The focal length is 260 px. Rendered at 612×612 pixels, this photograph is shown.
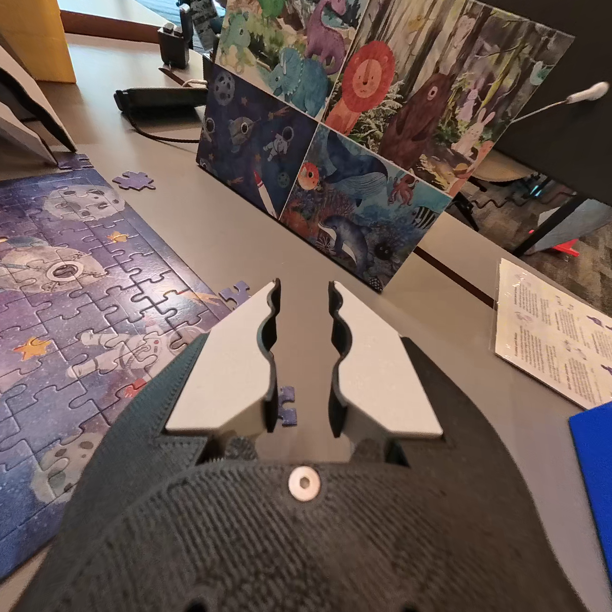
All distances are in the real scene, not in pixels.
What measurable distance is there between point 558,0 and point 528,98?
6.6cm

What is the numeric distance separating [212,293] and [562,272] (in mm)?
2646

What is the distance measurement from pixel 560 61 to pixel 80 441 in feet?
1.334

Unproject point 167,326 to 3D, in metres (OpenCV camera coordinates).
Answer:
(-0.107, 0.016, 0.197)

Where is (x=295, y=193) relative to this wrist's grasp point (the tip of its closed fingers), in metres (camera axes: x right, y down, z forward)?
(-0.011, -0.113, 0.138)

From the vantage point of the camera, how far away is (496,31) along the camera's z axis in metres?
0.180

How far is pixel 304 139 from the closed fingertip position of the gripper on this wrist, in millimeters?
197

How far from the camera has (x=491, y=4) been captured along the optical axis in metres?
0.186

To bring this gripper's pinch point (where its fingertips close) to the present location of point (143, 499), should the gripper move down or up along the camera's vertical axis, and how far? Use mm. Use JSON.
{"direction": "down", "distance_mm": 50}

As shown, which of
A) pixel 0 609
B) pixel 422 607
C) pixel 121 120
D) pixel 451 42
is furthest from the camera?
pixel 121 120

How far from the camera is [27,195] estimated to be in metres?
0.240

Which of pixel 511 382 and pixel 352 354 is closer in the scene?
pixel 352 354

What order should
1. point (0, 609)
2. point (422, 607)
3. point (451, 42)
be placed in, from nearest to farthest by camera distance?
point (422, 607) < point (0, 609) < point (451, 42)

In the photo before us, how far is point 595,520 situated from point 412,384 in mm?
259

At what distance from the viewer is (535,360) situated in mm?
279

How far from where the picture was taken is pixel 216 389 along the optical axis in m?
0.073

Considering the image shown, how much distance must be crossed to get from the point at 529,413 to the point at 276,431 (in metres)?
0.235

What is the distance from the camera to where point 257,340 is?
90 millimetres

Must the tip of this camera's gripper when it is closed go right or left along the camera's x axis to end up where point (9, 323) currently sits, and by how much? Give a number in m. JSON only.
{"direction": "left", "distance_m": 0.198}

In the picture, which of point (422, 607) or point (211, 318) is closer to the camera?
point (422, 607)

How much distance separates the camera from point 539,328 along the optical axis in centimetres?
31.7

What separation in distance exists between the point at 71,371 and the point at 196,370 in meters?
0.145

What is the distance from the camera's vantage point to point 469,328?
28.7cm

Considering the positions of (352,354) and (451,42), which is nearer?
(352,354)

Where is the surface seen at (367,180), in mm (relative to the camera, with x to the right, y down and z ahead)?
(61, -123, 252)

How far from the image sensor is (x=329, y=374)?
209 mm

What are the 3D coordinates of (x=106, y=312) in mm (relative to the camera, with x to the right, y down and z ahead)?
(-149, 5, 192)
